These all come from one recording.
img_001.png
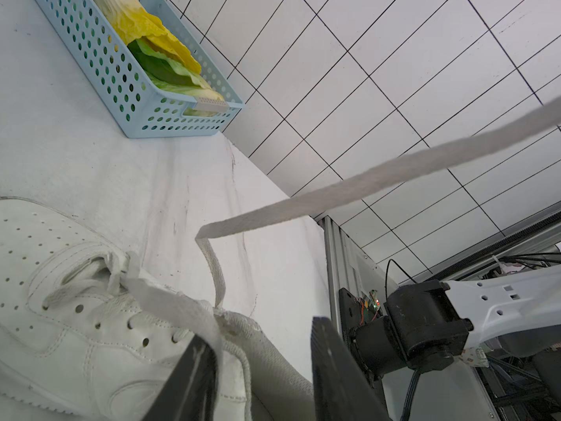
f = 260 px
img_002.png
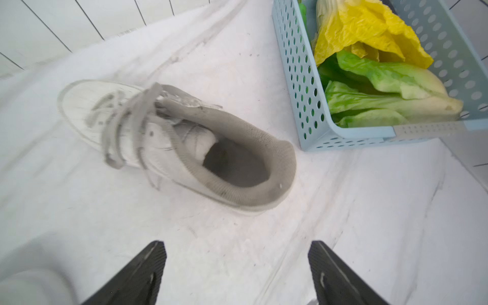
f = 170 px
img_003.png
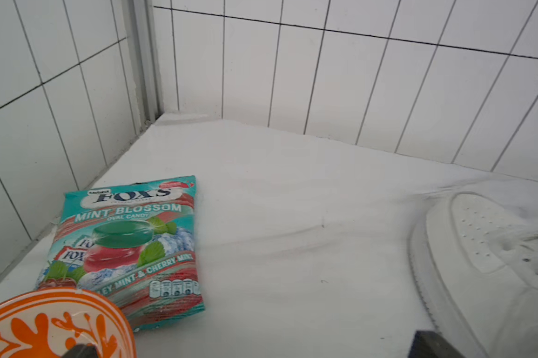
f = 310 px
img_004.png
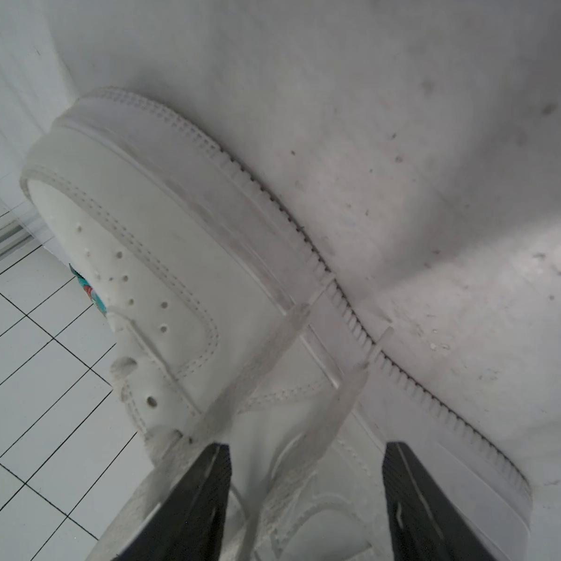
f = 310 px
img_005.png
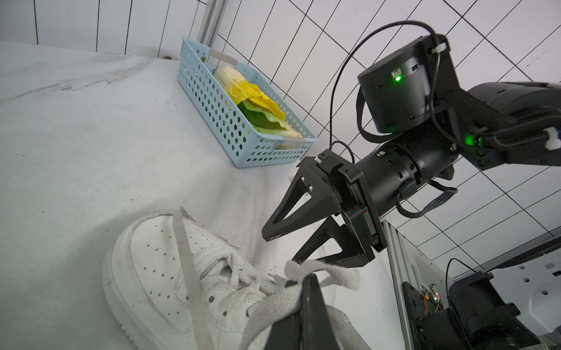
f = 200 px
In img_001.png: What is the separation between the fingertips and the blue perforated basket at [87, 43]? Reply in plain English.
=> roughly 37.8 cm
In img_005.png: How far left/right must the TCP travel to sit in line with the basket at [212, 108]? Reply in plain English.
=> Close to 14.3 cm to the left.
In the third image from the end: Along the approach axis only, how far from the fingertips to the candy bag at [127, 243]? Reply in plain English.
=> Roughly 14.2 cm ahead of the tips.
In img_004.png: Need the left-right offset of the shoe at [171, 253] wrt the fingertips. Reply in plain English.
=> Roughly 4.5 cm to the left.
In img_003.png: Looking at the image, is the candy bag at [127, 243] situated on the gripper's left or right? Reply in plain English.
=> Looks like left.
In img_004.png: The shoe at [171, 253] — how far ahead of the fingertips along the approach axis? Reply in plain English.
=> Roughly 3.2 cm ahead of the tips.
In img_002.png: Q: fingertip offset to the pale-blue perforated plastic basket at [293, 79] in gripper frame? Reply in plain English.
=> The pale-blue perforated plastic basket at [293, 79] is 8.0 cm to the right, 6.6 cm up and 20.3 cm forward.
